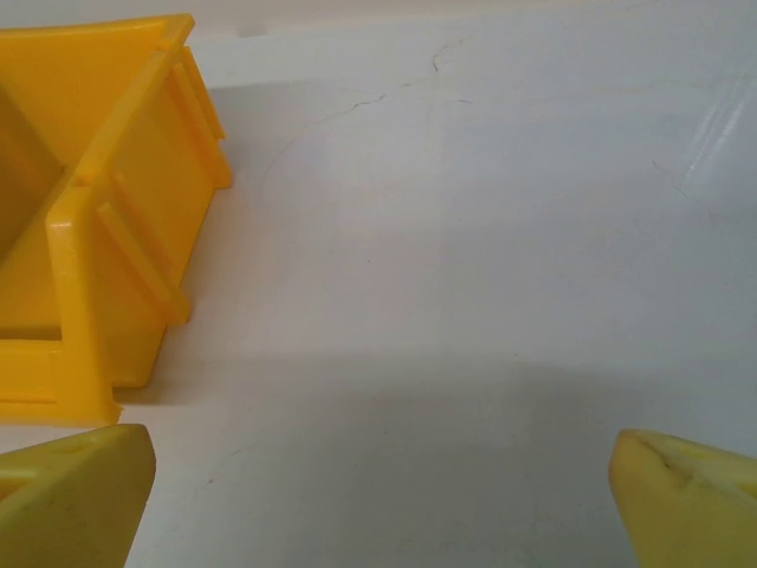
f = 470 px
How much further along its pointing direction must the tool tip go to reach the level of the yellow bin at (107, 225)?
Approx. 6.8 cm.
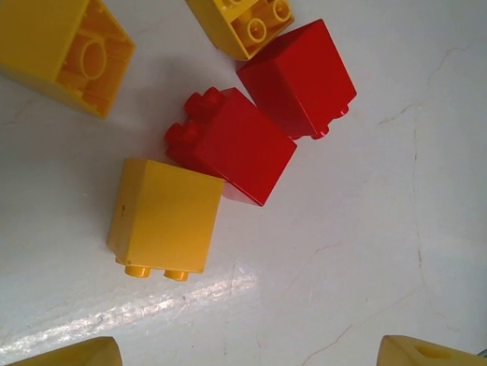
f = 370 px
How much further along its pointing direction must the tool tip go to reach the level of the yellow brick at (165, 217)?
Approx. 5.1 cm.
